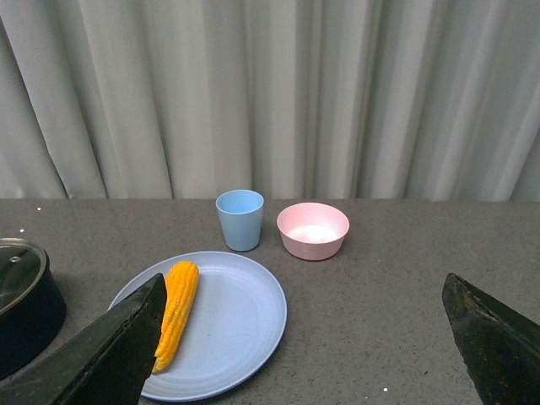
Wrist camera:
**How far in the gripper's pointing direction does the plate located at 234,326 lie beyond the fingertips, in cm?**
21.4 cm

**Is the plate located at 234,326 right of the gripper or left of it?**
Left

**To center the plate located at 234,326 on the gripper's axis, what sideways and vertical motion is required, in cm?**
Left by 5.3 cm, then down by 27.3 cm

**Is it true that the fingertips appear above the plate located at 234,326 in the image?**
Yes

